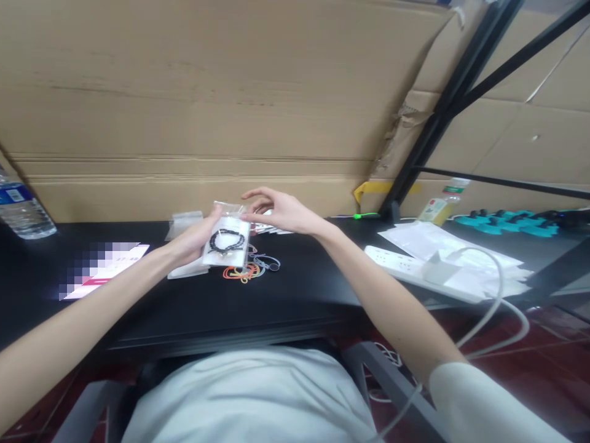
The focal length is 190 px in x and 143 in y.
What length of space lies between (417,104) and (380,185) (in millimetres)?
265

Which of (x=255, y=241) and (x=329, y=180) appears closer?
(x=255, y=241)

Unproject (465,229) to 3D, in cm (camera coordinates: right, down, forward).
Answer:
(56.3, 3.3, 77.5)

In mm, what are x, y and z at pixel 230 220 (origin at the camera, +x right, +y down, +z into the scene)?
(-111, -2, 311)

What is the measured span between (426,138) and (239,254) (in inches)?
24.14

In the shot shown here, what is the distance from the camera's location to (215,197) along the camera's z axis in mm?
489

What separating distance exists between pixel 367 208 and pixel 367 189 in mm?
95

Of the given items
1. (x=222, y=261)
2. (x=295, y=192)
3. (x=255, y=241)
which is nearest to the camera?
(x=222, y=261)

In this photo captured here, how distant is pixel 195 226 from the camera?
10.90 inches

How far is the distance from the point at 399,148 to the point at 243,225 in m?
0.527

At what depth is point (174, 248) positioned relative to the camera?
0.809ft

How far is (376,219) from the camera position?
0.710 metres

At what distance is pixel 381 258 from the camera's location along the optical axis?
1.427 ft

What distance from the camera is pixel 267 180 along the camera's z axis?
53.0 cm

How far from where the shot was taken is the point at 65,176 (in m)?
0.373

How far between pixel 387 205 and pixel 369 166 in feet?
0.595

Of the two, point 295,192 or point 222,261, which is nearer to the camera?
point 222,261

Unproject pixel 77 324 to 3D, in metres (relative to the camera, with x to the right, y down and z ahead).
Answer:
(-0.235, 0.149, 0.168)

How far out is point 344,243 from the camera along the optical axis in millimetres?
282

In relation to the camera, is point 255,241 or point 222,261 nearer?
point 222,261

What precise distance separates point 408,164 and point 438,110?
0.164 meters

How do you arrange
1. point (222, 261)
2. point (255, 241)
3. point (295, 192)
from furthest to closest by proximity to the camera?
point (295, 192)
point (255, 241)
point (222, 261)

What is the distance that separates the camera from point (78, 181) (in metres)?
0.384
